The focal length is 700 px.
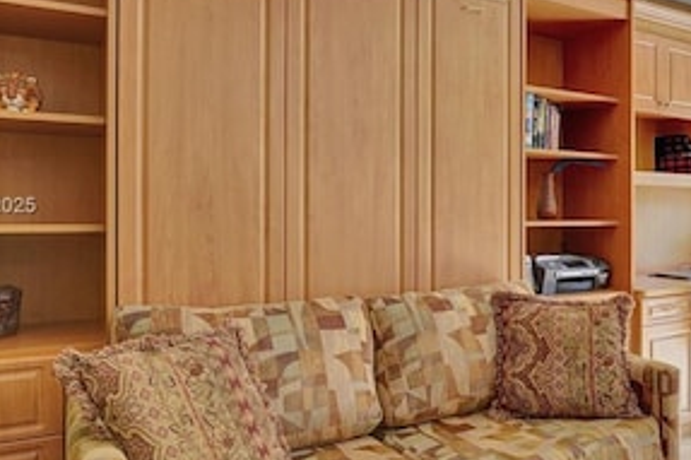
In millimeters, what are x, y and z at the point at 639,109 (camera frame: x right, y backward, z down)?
(1608, -3613, -663)

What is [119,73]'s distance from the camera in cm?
241

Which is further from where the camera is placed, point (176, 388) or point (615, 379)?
point (615, 379)

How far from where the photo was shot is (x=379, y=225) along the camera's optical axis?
2790 mm

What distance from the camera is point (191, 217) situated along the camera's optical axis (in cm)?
251

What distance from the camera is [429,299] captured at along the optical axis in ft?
8.53

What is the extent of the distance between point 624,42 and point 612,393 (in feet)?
6.40

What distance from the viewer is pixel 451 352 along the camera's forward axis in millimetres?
2476

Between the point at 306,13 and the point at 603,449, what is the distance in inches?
72.0

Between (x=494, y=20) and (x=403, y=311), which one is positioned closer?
(x=403, y=311)

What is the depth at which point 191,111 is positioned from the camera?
2.50 meters

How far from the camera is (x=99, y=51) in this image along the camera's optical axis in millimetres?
2887

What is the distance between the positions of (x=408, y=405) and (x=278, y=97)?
1.17 metres

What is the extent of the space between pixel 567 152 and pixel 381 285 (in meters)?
1.20

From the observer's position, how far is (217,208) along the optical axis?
2.54m

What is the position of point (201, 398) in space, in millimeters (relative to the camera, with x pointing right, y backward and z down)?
(-347, -1938, 427)

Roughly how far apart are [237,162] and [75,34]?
0.75 metres

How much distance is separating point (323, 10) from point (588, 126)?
1.71m

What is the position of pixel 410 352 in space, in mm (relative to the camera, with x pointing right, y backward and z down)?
(236, -2452, 422)

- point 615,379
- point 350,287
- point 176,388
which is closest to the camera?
point 176,388

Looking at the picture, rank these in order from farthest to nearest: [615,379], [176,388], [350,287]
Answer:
1. [350,287]
2. [615,379]
3. [176,388]

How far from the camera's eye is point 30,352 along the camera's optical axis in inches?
92.4
